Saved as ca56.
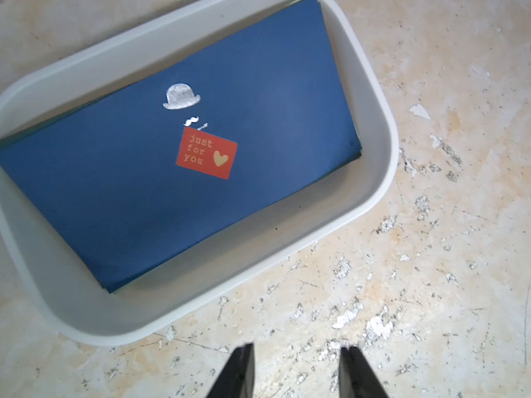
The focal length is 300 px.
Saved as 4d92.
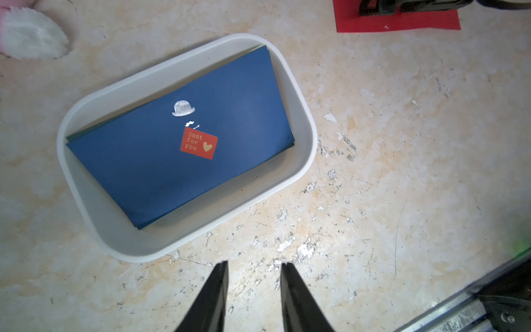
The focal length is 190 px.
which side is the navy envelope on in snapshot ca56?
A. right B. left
B
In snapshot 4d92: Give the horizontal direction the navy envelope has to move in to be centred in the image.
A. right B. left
A
